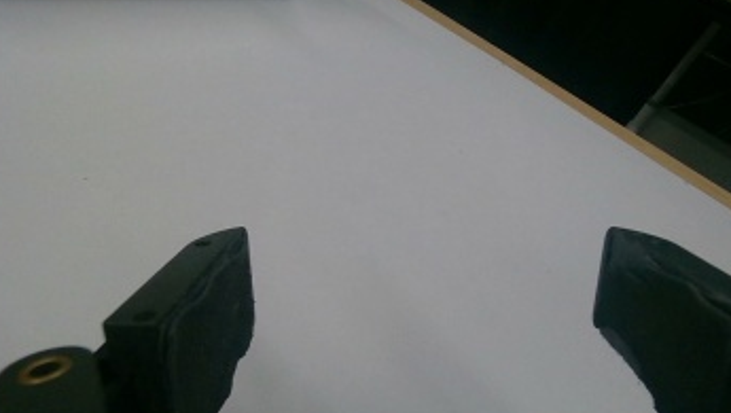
Tell me the distance from the viewpoint to the spot at (344,200). Answer in inches. Answer in JSON.

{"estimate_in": 9.2}

Find the depth of the spot at (299,316). Answer in inches. Answer in JSON.

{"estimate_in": 6.9}

Depth reading at the spot at (691,272), in inches? Answer in JSON.

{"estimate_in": 2.9}

Compute the depth of the spot at (263,297) in camera coordinates. Answer in inches. Answer in JSON.

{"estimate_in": 7.0}

What's the distance between the spot at (551,335) and the spot at (691,272), in inches? Answer in JSON.

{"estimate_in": 5.7}

From the camera's point of view, which is nearer: the spot at (551,335) or the spot at (227,327)? Answer in JSON.

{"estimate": "spot at (227,327)"}

